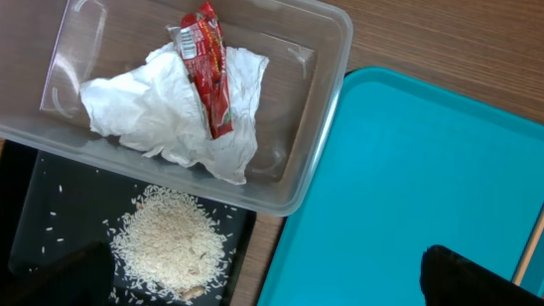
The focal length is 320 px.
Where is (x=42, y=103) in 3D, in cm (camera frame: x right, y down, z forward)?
(-26.1, -5.6, 36.0)

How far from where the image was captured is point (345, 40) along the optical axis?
26.7 cm

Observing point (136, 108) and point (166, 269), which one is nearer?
point (136, 108)

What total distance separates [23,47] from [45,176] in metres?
0.142

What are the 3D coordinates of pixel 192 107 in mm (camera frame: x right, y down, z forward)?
(-85, -48, 342)

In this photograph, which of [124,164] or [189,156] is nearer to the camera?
[124,164]

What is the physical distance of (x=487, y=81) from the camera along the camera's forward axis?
0.374 m

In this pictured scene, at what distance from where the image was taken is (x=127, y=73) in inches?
14.22

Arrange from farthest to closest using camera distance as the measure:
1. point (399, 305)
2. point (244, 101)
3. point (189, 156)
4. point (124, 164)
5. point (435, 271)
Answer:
point (399, 305) → point (244, 101) → point (189, 156) → point (124, 164) → point (435, 271)

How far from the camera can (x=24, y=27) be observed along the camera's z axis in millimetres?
311

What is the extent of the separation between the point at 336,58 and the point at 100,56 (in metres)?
0.266

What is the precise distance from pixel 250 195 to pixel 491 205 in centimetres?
29.2

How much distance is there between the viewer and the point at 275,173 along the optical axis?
0.374 metres

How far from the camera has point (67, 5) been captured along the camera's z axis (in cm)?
35.3

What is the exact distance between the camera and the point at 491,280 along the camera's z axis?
0.234 ft

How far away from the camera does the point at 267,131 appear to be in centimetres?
37.0

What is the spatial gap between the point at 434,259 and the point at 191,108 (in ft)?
0.965

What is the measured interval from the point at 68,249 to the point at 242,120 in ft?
0.825

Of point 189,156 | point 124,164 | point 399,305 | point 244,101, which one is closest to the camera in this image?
point 124,164

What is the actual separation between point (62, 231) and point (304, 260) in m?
0.282

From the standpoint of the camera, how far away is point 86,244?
1.216 feet

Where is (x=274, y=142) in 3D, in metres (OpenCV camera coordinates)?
(0.003, -0.012, 0.371)

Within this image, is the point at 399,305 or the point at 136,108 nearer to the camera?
the point at 136,108
